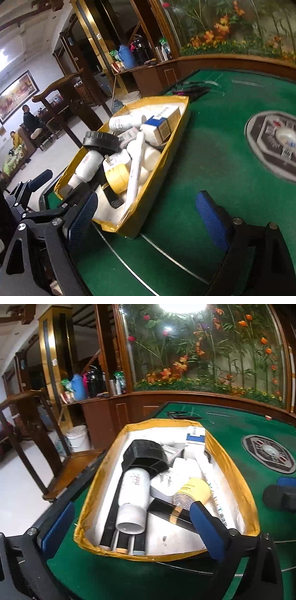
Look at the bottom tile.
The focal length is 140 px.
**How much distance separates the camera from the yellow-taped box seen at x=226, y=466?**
About 0.188 meters.

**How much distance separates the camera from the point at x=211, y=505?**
About 0.166 meters.

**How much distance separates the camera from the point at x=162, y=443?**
About 0.284 meters.

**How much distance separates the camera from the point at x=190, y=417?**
About 0.463 meters.

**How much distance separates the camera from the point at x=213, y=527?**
About 0.071 meters.

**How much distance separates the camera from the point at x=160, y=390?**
About 1.312 meters.

